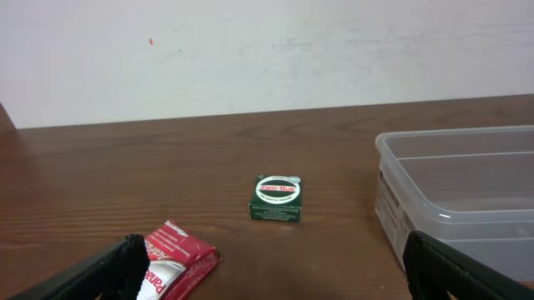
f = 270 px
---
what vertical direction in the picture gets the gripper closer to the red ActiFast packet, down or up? down
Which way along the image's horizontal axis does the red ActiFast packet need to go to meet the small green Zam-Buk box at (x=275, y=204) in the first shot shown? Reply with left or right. right
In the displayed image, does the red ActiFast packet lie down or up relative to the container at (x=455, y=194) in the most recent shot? down
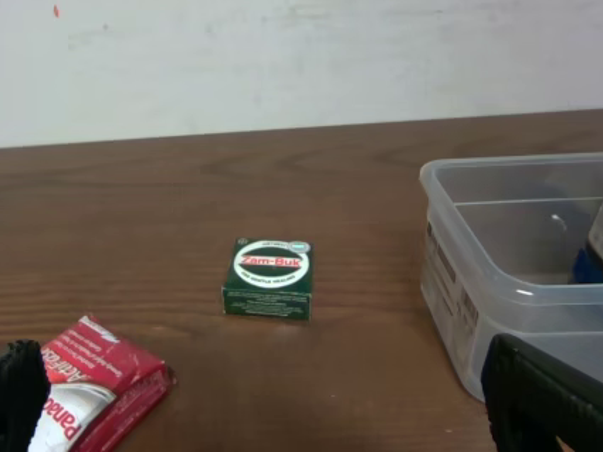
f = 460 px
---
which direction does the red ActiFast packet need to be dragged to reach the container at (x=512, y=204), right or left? right
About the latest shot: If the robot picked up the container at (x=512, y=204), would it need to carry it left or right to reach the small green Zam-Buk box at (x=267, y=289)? left
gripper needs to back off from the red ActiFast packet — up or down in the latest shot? up
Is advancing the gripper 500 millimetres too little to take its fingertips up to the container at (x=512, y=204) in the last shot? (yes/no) no
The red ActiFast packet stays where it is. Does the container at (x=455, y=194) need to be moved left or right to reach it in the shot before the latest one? left
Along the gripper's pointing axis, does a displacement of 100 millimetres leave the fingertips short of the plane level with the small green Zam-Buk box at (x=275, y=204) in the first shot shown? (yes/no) yes
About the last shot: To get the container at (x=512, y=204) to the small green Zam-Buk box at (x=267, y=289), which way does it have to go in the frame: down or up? down
